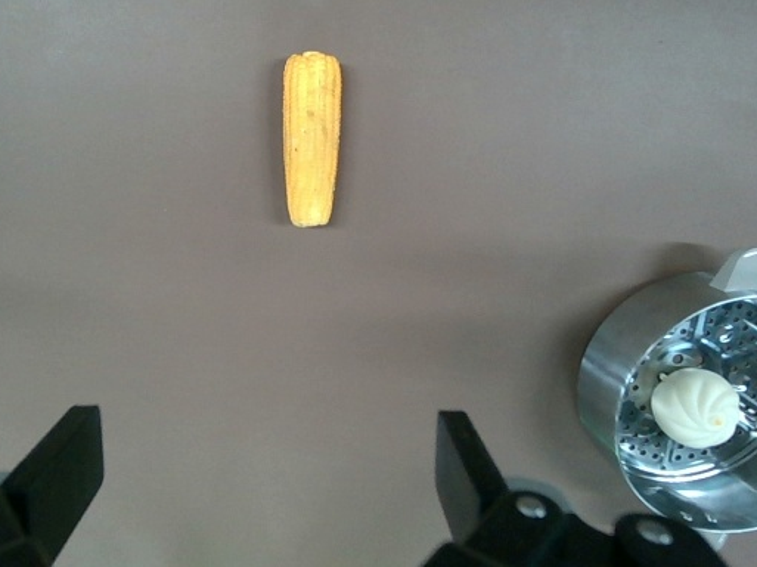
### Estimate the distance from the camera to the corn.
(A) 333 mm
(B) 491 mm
B

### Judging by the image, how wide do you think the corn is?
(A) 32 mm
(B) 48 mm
B

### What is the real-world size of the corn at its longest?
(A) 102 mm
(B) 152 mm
B

